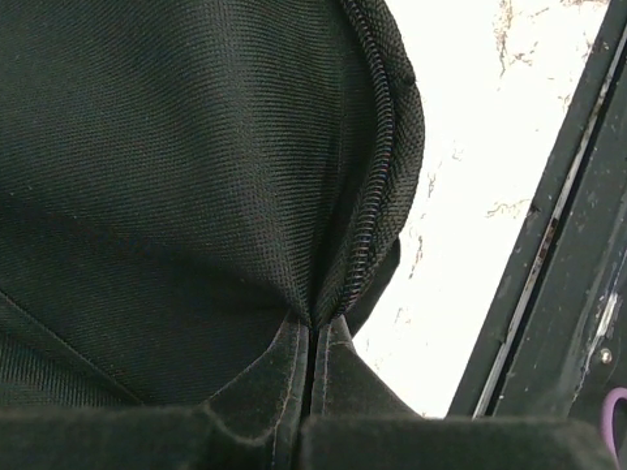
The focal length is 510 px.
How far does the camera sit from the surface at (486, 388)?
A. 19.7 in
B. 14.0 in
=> B.
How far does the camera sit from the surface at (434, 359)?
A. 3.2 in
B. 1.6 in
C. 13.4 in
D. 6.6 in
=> C.
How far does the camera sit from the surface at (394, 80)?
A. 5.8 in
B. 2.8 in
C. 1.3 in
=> A.
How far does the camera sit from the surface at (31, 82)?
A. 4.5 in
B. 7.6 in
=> B.
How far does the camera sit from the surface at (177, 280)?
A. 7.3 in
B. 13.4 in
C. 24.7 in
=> A.
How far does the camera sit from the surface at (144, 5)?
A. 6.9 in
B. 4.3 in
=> A.
